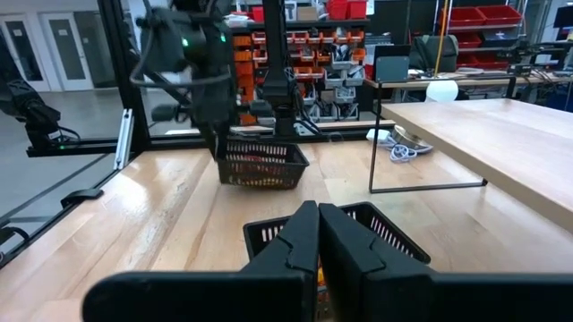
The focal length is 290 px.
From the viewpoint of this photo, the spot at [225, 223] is 16.4 in away.
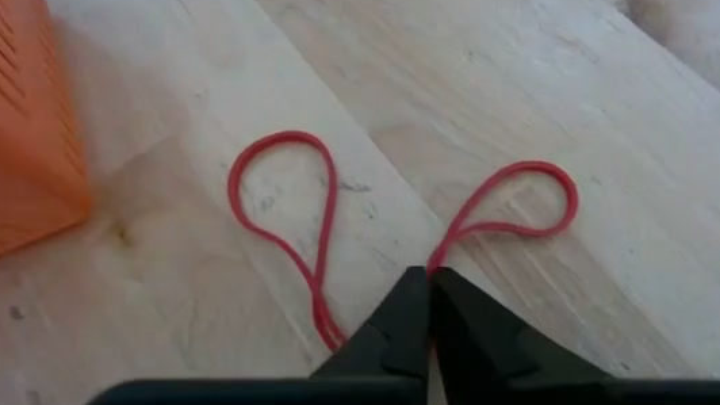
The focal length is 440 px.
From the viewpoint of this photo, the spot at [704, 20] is 4.5 in away.
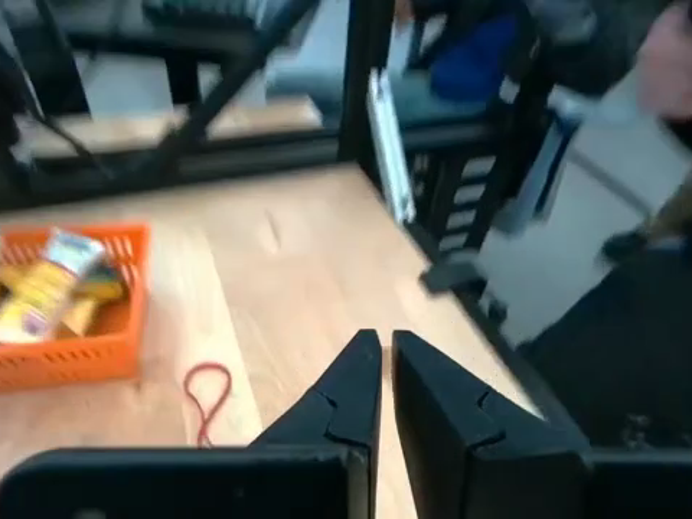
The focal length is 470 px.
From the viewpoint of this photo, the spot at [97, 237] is 13.8 in away.
